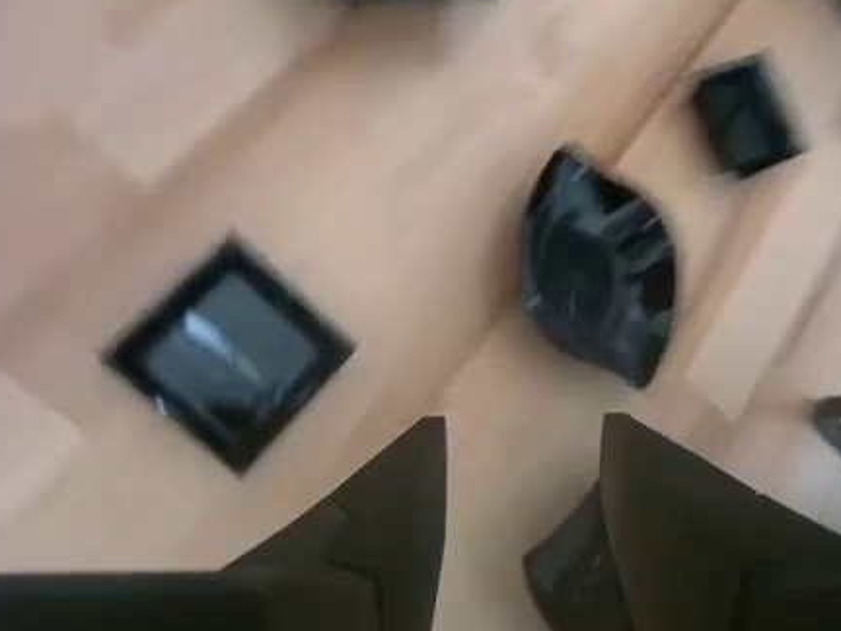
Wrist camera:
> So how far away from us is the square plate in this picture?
The square plate appears at a camera distance of 23.0 centimeters.
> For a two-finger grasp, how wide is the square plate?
Edge to edge, the square plate spans 6.2 centimeters.
